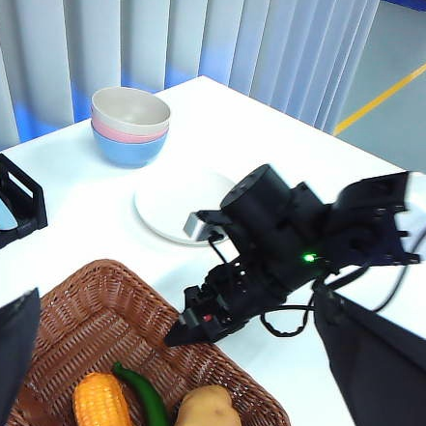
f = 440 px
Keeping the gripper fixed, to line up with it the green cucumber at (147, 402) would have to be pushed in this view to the right.
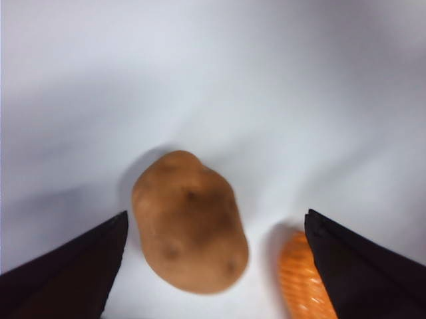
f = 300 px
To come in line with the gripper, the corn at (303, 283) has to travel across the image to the left.
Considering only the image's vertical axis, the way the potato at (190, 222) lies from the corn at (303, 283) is up.
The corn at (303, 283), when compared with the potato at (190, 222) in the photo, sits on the right.
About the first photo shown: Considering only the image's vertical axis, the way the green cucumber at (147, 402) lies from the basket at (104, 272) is down.
